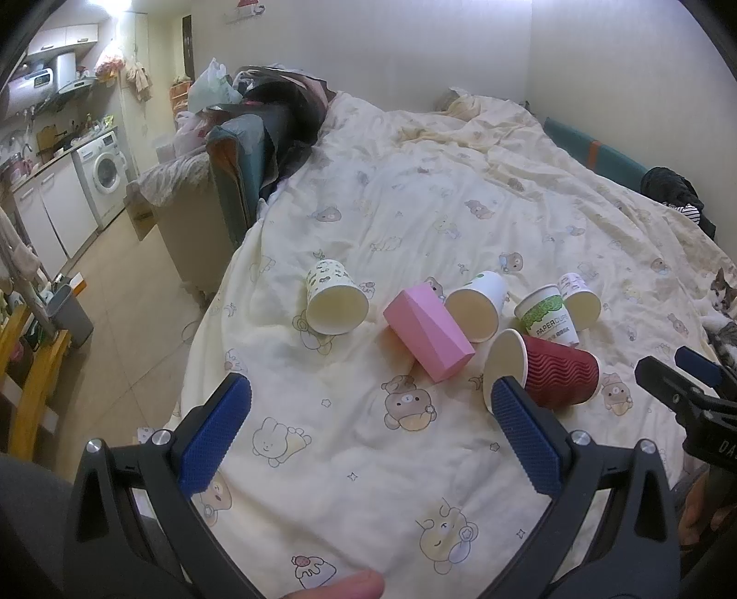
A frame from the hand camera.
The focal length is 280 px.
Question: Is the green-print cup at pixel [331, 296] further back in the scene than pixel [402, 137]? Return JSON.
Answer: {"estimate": false}

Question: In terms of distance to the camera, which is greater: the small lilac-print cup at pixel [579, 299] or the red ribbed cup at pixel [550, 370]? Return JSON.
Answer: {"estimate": "small lilac-print cup"}

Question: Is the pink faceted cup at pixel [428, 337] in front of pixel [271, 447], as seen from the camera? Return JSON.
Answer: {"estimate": false}

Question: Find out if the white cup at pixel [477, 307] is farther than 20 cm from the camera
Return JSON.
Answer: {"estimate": true}

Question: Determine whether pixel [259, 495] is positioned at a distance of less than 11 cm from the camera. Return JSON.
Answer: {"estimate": false}

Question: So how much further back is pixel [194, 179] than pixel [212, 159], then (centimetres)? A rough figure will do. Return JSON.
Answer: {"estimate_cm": 18}

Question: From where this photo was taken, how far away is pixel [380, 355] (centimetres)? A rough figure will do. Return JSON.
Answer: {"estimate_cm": 31}

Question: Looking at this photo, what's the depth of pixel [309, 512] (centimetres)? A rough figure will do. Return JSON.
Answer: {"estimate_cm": 16}

